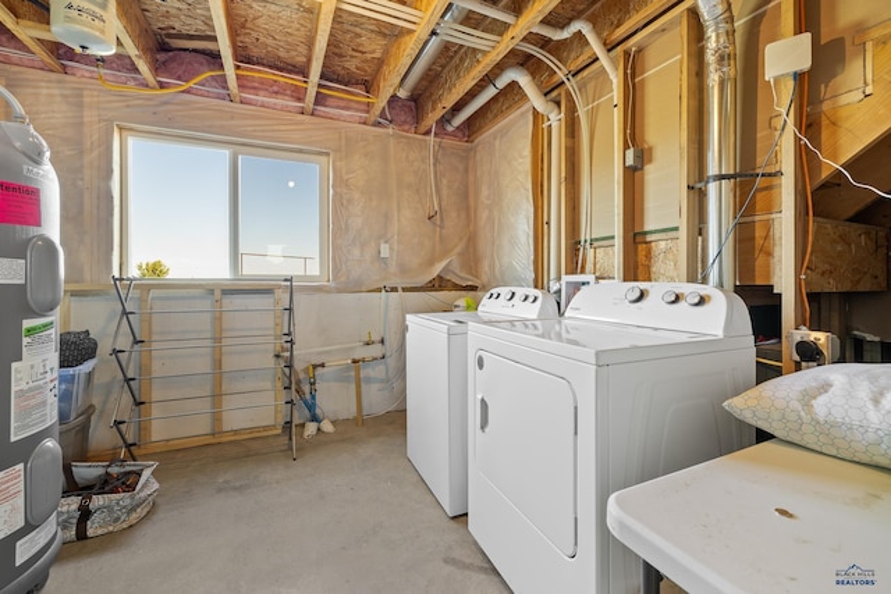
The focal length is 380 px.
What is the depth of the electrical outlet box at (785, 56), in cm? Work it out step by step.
Opposite edges: (810, 33), (765, 79)
Real span ≈ 21.4 cm
Span in pixels = √((810 - 765)² + (79 - 33)²) = 64 px
Depth = focal length · real span / span in pixels = 380 · 21.4 / 64 = 127.1 cm
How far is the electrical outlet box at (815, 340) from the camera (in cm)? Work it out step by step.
Opposite edges: (789, 344), (839, 350)
Real span ≈ 15.9 cm
Span in pixels = √((839 - 789)² + (350 - 344)²) = 50 px
Depth = focal length · real span / span in pixels = 380 · 15.9 / 50 = 120.8 cm
